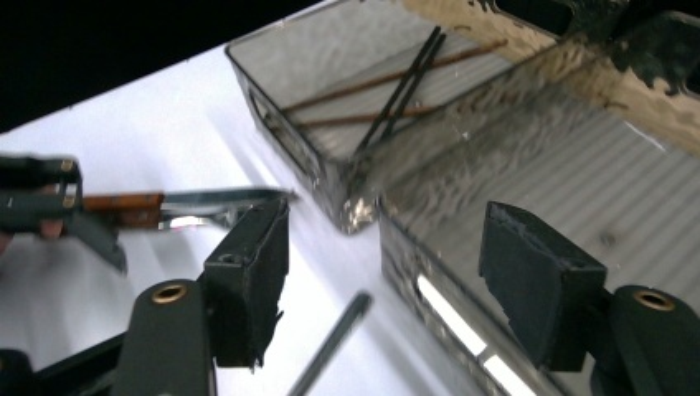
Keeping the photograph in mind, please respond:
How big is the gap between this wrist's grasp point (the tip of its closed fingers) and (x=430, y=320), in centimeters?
10.6

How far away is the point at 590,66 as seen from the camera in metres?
0.226

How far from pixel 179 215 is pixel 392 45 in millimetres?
254

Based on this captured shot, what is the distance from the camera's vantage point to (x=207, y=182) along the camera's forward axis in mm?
291

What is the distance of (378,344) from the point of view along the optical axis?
0.670ft

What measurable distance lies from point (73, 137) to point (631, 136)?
0.487 meters

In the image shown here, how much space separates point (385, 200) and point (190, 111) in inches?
10.17

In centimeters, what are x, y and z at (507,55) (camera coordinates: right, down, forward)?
(15.6, -14.1, 35.2)

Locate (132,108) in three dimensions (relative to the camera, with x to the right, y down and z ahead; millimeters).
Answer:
(-218, -91, 359)

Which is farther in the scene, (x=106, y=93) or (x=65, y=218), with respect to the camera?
(x=106, y=93)

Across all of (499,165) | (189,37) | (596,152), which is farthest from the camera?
(189,37)

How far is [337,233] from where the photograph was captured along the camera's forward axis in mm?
251

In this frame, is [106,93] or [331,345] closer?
[331,345]

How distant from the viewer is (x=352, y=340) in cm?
20.7

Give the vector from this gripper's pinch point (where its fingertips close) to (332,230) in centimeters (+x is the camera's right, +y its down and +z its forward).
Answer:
(-2.1, 1.6, 14.1)

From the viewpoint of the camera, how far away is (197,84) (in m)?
0.372

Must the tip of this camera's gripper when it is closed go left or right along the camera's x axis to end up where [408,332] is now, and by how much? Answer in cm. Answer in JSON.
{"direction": "right", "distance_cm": 2.5}

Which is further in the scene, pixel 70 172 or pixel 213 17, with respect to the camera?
pixel 213 17

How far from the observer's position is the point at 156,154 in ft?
1.038

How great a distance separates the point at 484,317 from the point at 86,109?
16.33 inches

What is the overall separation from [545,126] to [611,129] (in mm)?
81

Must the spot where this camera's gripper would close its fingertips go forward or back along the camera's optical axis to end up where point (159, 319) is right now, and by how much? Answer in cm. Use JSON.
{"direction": "back", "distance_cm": 5.2}

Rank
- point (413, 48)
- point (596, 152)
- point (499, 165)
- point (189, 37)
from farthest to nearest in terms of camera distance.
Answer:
1. point (189, 37)
2. point (413, 48)
3. point (596, 152)
4. point (499, 165)

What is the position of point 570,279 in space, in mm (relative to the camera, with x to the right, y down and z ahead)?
(41, 15, 66)

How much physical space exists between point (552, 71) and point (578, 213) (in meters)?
0.101

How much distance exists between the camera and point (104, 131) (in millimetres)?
341

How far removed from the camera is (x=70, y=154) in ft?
1.071
